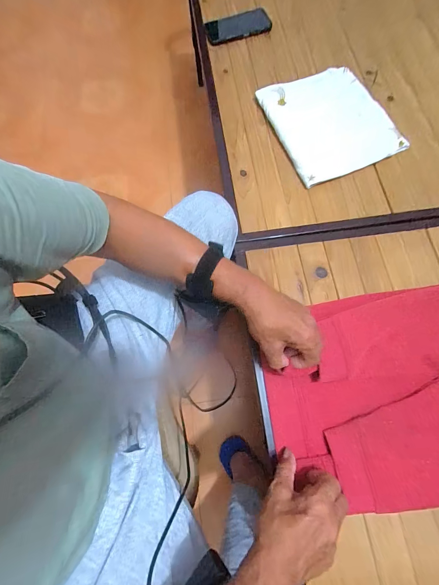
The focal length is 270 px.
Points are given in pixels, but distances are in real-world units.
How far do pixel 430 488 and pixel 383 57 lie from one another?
1066mm

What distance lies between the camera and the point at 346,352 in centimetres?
43.5

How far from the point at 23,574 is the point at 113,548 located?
0.166m

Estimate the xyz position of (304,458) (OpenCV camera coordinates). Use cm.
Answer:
(12.5, 24.7, 40.3)

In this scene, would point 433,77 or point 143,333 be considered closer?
point 143,333

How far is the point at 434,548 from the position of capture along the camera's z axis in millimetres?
382

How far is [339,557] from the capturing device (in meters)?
0.379

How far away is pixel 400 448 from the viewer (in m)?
0.406

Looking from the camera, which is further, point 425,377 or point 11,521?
point 425,377

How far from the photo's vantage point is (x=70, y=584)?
0.307 m

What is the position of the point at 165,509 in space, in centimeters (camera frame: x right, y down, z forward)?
(-7.8, 31.4, 39.2)

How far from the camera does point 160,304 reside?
446 mm

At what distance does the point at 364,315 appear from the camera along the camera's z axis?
0.437 meters

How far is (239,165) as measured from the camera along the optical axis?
57.8cm

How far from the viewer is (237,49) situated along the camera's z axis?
732mm

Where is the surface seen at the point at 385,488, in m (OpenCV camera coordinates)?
(0.235, 0.278, 0.385)

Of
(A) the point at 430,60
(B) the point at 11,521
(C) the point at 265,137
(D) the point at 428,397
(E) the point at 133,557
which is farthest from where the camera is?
(A) the point at 430,60

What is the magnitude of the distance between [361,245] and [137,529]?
0.573 metres

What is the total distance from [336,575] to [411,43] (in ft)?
3.960

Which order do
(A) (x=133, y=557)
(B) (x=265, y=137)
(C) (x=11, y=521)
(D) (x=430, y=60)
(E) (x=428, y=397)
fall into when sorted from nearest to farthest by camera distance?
(C) (x=11, y=521), (A) (x=133, y=557), (E) (x=428, y=397), (B) (x=265, y=137), (D) (x=430, y=60)

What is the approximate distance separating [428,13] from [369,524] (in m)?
1.149

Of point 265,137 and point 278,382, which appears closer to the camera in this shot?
point 278,382

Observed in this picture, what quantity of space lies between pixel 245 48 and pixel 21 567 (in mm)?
1040
